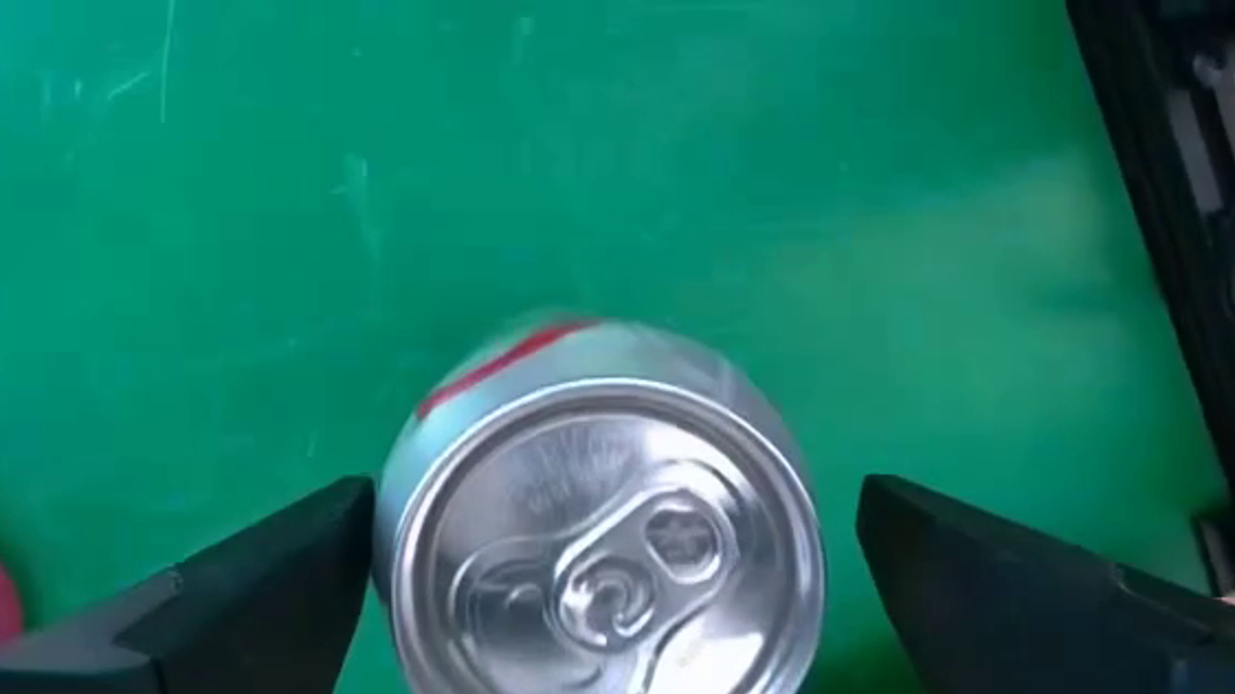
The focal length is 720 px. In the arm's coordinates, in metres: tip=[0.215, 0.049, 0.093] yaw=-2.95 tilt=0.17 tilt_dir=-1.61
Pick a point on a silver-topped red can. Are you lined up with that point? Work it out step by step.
Silver-topped red can: pixel (605, 576)
Where the gripper would land: (638, 518)
Offset right in the picture ≈ -0.006 m
Offset up in the picture ≈ -0.002 m
Picture right, in the arm's axes = (cos(yaw), sin(yaw)) = (cos(-2.95), sin(-2.95)) = (-0.982, -0.190)
Picture up, in the arm's axes = (-sin(yaw), cos(yaw)) = (0.190, -0.982)
Move = offset right × picture right + offset up × picture up = -0.006 × (-0.982, -0.190) + (-0.002) × (0.190, -0.982) = (0.006, 0.003) m
Goal = tip + move = (0.215, 0.049) + (0.006, 0.003) = (0.221, 0.052) m
Length of the move = √(0.006² + 0.003²) = 0.007 m
Lined up (within 0.02 m)? 0.007 < 0.02, so yes
